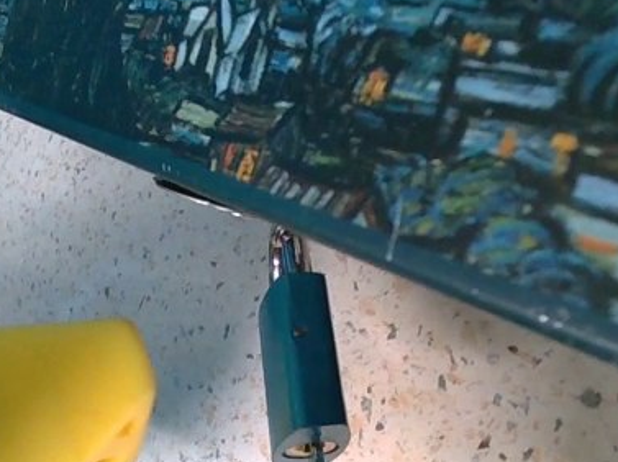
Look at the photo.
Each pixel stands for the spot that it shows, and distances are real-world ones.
Please compute the straight-line distance between the point at (390, 325) and the point at (231, 241). A rough figure will do.
6 cm
Which has the larger distance to the camera, the point at (559, 448) or the point at (390, 325)?
the point at (390, 325)
Depth estimate for the point at (231, 241), please. A rough figure will do.
19 cm
Which one is farther, camera-wise: the point at (345, 348) or the point at (159, 434)?
the point at (159, 434)
I'd like to know the distance between the point at (168, 354) and the point at (258, 266). A rough figure will do.
5 cm
What's the camera depth reading for the point at (258, 266)? A rough figure will do.
18 cm
What depth would a depth sensor at the camera report for the point at (168, 354)? A rough figure will do.
20 cm
